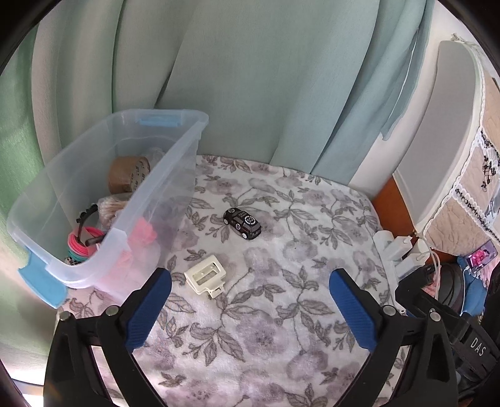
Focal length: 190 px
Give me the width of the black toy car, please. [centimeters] 3.5 centimetres
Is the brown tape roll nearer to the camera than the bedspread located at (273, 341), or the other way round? the bedspread
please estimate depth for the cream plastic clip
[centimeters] 25.6 centimetres
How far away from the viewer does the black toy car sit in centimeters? 32.1 centimetres
